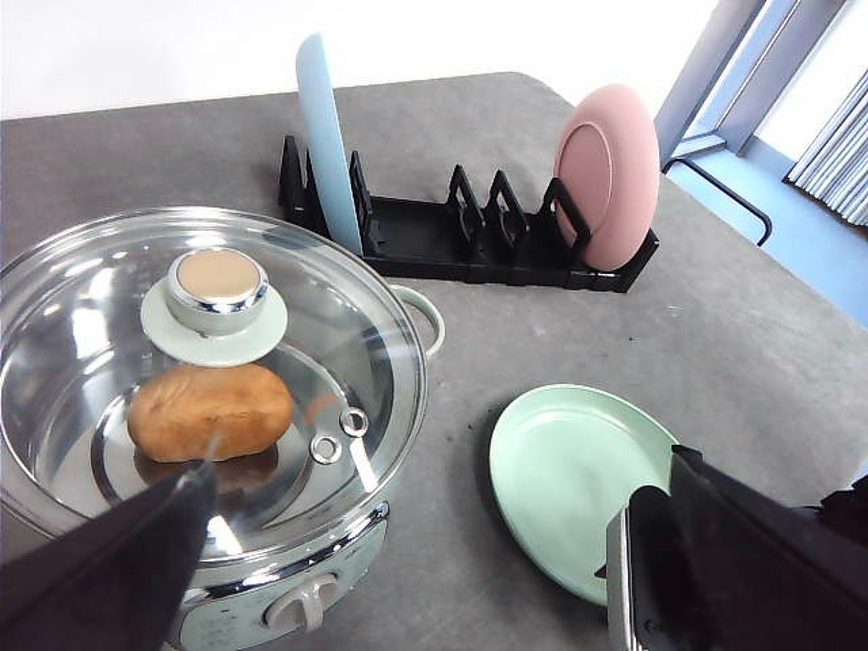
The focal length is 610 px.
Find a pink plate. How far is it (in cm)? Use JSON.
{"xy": [606, 163], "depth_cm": 63.1}
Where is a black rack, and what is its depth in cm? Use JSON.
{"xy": [450, 240], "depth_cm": 70.5}
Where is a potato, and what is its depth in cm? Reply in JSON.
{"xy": [194, 412], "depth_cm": 36.2}
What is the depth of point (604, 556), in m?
0.492
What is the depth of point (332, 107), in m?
0.498
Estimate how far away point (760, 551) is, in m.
0.085
